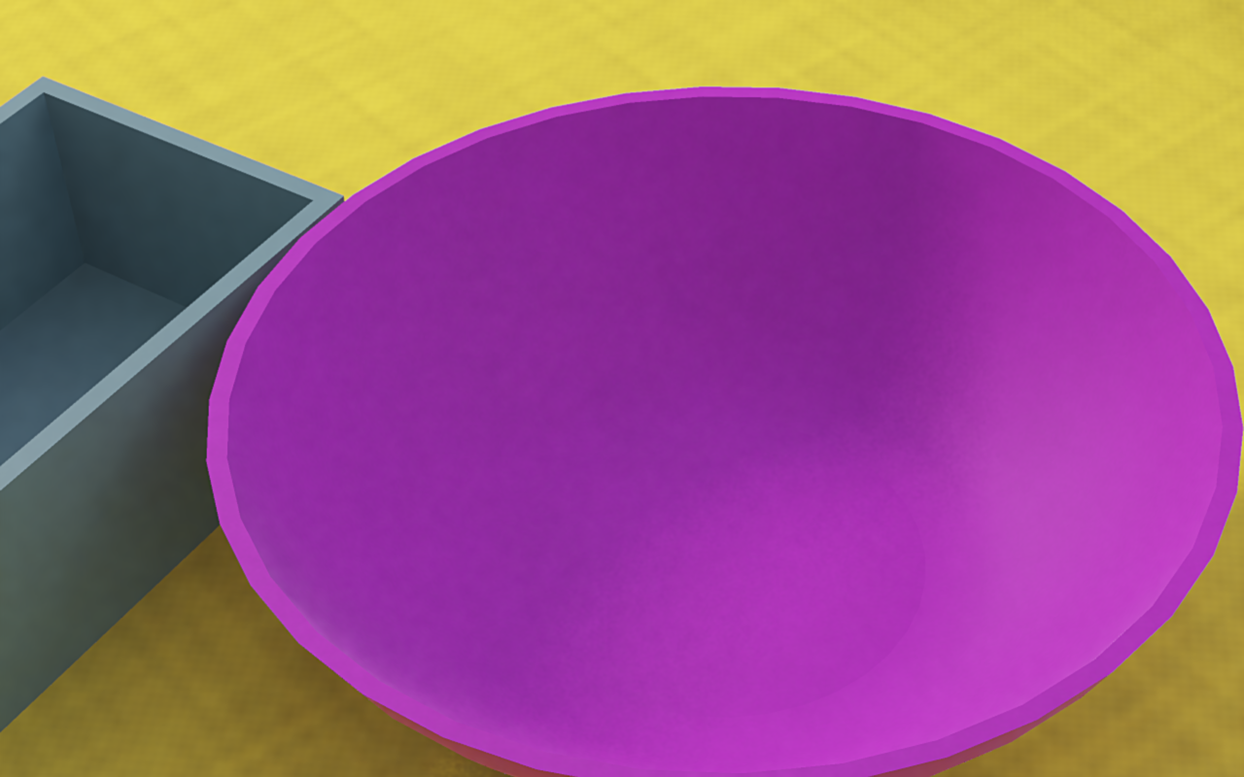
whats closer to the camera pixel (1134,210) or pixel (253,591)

pixel (253,591)

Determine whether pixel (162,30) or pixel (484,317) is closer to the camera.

pixel (484,317)

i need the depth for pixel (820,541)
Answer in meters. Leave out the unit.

0.389

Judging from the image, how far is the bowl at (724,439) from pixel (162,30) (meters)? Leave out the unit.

0.179

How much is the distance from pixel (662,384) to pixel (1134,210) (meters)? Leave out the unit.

0.104

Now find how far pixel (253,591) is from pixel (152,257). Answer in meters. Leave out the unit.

0.077

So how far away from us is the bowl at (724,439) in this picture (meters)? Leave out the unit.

0.408

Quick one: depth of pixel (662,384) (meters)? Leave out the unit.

0.417

